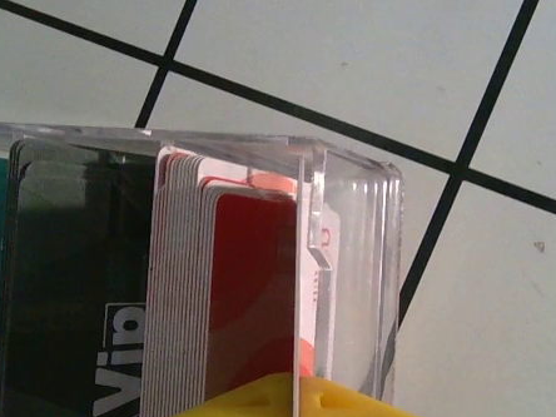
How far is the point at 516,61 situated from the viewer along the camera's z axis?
0.466 ft

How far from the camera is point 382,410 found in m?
0.076

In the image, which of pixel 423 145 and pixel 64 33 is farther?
pixel 64 33

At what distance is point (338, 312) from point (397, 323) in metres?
0.017

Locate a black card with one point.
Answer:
(74, 321)

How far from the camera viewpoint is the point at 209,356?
96 mm

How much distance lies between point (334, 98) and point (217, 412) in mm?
105

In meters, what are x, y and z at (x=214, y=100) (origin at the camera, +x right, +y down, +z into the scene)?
(-0.020, -0.035, 0.161)

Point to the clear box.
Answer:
(351, 246)

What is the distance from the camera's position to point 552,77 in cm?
13.9

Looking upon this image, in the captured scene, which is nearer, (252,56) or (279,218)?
(279,218)

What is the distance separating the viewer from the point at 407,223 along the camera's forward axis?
0.145 meters

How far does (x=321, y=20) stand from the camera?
6.13 inches

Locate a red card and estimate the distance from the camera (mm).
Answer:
[254,296], 98 mm

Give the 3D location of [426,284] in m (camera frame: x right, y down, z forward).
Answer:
(0.043, 0.022, 0.142)

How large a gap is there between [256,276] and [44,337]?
0.048 m

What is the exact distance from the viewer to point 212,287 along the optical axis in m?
0.098

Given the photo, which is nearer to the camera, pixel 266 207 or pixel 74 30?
pixel 266 207

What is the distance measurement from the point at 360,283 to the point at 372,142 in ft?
0.139

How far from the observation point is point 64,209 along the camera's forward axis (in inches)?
4.30
